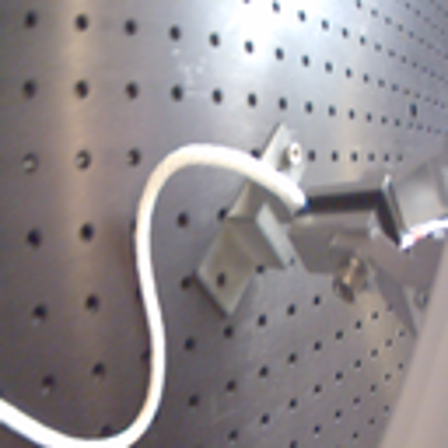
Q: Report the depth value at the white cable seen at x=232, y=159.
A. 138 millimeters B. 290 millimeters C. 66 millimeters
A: A
